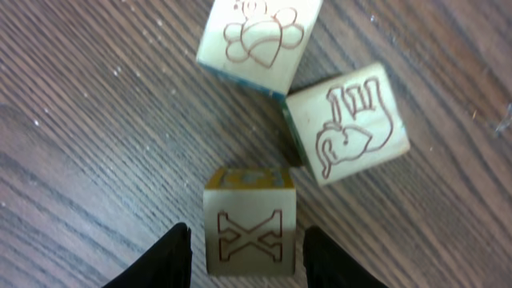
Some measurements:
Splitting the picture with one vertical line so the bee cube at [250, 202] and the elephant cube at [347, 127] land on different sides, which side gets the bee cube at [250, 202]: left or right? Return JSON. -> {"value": "left"}
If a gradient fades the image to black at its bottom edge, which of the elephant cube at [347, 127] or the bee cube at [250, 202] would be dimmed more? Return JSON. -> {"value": "the bee cube"}
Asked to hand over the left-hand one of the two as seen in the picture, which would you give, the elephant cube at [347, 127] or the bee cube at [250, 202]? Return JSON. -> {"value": "the bee cube"}
